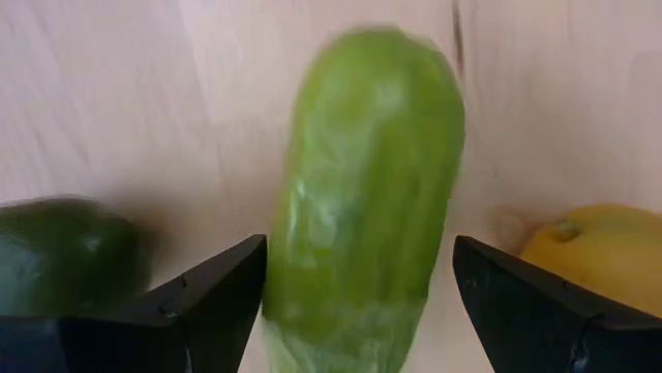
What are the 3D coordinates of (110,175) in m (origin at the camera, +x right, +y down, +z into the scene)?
(-0.082, -0.005, 0.122)

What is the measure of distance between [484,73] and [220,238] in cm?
11.7

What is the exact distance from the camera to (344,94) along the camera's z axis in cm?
7.9

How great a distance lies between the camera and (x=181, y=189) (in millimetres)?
124

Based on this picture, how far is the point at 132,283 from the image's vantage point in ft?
0.32

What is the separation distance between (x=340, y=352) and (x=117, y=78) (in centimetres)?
11.9

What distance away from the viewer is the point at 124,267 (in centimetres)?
9.5

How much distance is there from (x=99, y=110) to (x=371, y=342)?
0.12 meters

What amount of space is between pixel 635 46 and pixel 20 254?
211 mm

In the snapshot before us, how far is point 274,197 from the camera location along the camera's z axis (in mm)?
125

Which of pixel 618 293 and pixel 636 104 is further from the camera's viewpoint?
pixel 636 104

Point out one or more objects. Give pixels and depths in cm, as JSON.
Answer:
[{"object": "long light-green vegetable", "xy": [362, 187], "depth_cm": 7.9}]

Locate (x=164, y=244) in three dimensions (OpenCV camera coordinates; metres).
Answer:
(-0.063, 0.020, 0.125)

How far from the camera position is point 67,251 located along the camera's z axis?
8.6cm

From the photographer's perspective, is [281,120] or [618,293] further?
[281,120]

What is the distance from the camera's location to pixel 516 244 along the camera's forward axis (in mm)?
131

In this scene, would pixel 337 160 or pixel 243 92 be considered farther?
pixel 243 92

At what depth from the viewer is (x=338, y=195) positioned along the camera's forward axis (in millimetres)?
80
